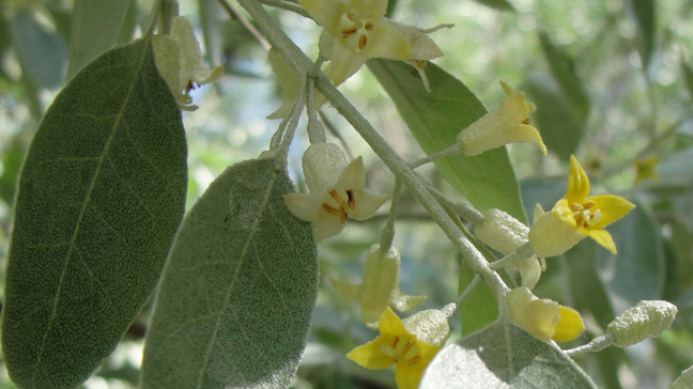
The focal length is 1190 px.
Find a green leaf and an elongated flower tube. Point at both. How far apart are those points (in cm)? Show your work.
Green leaf: pixel (225, 333), depth ~ 10.9 cm
Elongated flower tube: pixel (576, 217), depth ~ 12.4 cm
Gap across the image ~ 3.6 cm
Depth gap = 12.4 - 10.9 = 1.5 cm
Total distance = sqrt(gap across the image**2 + depth gap**2) = sqrt(3.6**2 + 1.5**2) = 3.9 cm
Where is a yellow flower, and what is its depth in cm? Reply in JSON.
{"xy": [357, 29], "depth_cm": 12.1}
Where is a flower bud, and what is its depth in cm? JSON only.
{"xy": [642, 322], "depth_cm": 11.7}
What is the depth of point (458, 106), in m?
0.136
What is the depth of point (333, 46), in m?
0.120
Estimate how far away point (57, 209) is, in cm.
11.9
